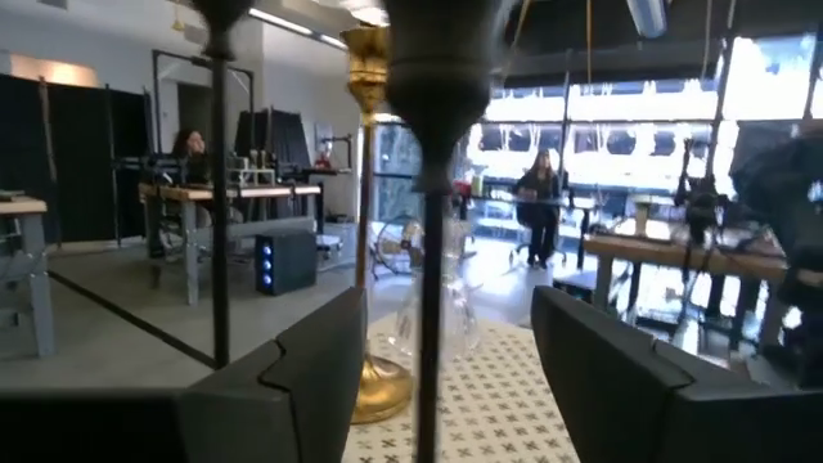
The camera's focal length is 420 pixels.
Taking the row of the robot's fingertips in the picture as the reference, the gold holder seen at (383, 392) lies below it.
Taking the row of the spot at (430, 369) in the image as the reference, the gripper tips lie above it.
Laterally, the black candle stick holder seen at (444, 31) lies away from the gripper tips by 0.4 cm to the left.
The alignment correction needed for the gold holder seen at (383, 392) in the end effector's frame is 2.7 cm to the left and 10.5 cm down.
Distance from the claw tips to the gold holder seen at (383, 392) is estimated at 14.2 cm.
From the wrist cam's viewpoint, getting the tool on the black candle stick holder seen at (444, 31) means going up.
